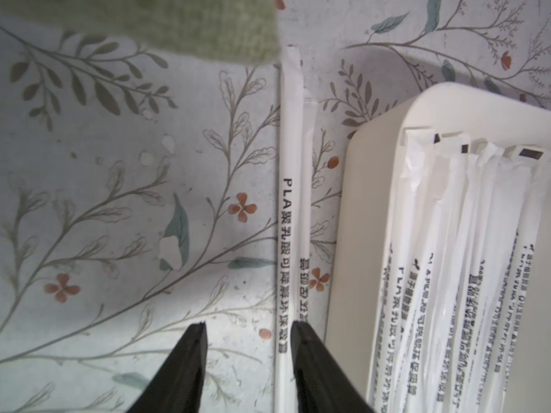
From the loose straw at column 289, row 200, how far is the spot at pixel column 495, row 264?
Straight line: 153 mm.
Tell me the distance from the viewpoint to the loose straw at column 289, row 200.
Around 120 mm.
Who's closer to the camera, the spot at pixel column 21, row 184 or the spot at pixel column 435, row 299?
The nearer one is the spot at pixel column 21, row 184.
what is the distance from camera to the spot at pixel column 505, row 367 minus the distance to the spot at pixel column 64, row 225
by 106 mm
